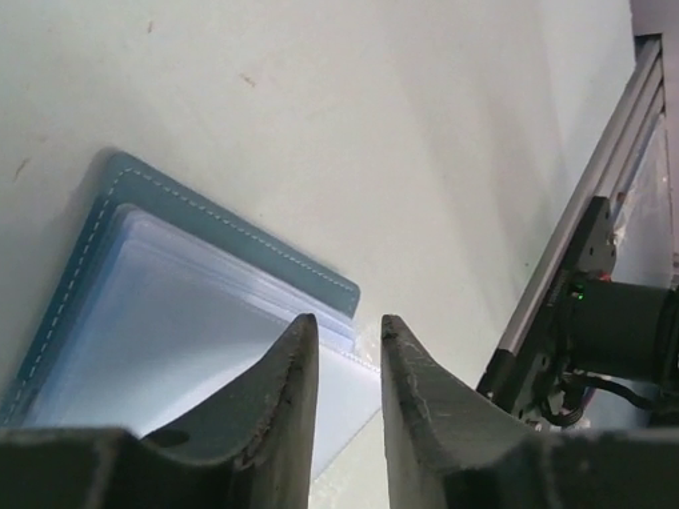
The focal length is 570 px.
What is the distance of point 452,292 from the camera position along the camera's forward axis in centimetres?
28.1

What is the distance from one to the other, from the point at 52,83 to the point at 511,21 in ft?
0.80

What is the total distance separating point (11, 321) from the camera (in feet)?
0.42

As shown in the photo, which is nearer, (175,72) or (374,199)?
(175,72)

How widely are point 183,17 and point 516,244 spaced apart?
23.8cm

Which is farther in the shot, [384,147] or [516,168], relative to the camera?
[516,168]

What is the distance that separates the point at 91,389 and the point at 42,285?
0.03 metres

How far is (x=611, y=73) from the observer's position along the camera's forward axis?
0.44 m

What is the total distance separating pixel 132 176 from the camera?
14.5 centimetres

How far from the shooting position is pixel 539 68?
333 millimetres

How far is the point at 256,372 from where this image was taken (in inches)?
4.01

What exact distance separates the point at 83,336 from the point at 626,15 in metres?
0.48

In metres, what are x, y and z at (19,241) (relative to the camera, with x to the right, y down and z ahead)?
(-0.071, -0.003, 0.128)

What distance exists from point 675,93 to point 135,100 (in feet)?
1.90

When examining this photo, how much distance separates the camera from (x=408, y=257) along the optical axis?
247 mm

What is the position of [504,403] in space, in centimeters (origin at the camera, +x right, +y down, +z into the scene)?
(9.5, 8.5, 32.5)

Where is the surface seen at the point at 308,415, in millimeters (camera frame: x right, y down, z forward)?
(-6, 34, 120)

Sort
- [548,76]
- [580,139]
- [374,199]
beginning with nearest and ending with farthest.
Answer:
[374,199]
[548,76]
[580,139]

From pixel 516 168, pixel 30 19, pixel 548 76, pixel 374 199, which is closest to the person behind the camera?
pixel 30 19

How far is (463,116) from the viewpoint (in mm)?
271

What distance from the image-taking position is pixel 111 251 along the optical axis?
0.14m

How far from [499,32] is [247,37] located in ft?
0.56
